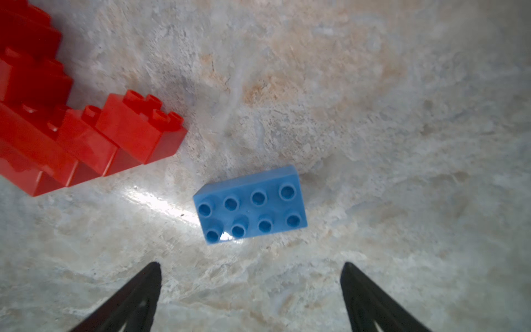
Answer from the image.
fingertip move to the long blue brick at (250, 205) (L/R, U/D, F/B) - 0.1 in to the left, then 0.8 in up, then 1.0 in forward
